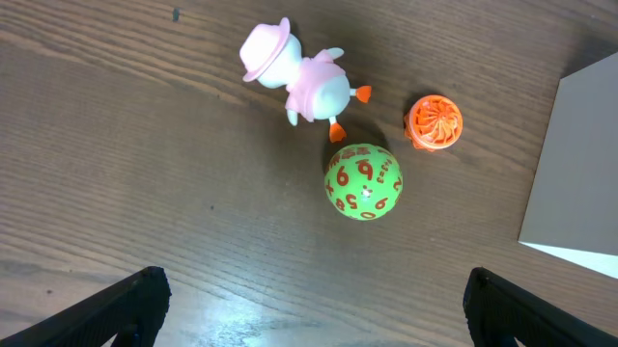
Prompt: Suppose a detector swapped the horizontal pixel positions of the pink duck and the orange toy, with x growing rightward. Would the x-value it gives the pink duck be too small or too large?
[A] too large [B] too small
Response: A

Prompt: If a wipe transition reveals the image starting from the left edge, is the gripper revealed before or after the orange toy?
[A] after [B] before
Response: B

